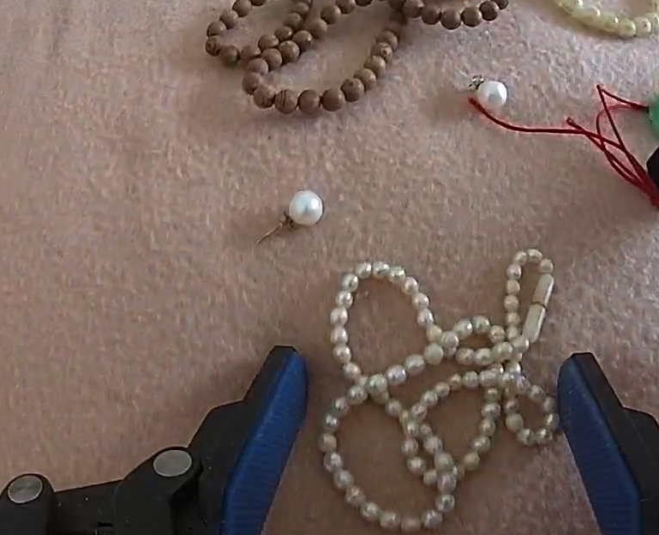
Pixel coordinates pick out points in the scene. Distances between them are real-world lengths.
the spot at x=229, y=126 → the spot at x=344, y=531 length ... 4.3 inches.
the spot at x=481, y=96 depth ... 5.6 inches.
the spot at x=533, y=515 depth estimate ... 4.1 inches.
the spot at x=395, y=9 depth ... 6.1 inches.
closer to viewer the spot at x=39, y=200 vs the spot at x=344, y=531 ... The spot at x=344, y=531.
